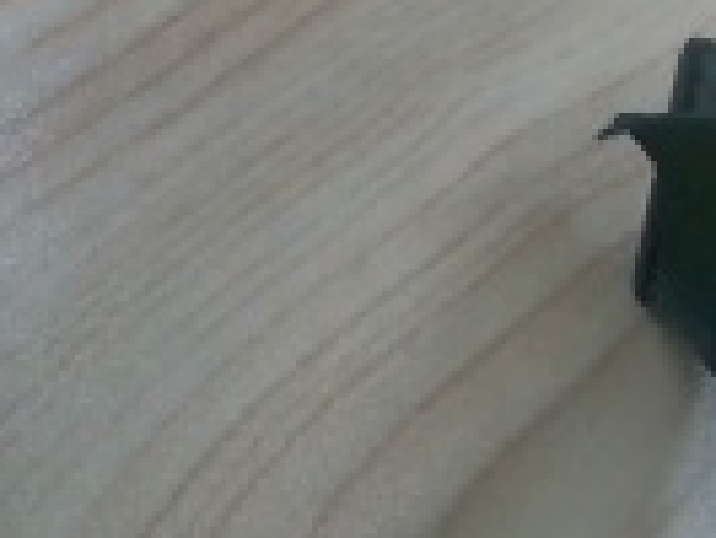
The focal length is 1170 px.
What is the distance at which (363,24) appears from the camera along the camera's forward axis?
116mm

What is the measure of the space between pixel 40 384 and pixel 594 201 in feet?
0.177

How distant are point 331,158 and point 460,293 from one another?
0.055ft

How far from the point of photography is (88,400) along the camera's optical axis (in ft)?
0.330

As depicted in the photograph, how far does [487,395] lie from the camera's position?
108mm

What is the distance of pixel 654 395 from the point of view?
0.112 metres

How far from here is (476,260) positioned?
0.112 m

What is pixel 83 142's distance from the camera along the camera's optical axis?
0.350 ft

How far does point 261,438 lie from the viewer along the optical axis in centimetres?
10.3

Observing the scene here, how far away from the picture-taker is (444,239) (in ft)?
0.366

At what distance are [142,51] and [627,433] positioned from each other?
2.17 inches

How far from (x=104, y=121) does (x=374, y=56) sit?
2.7 cm

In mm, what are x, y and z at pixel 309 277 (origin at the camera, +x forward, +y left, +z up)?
(108, 5, -1)

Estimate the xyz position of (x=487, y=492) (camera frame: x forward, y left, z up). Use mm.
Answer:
(106, -10, -19)

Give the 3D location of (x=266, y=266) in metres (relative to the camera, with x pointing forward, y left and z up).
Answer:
(0.107, 0.009, 0.000)

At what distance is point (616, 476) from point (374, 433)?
0.021m

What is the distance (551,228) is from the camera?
114 millimetres
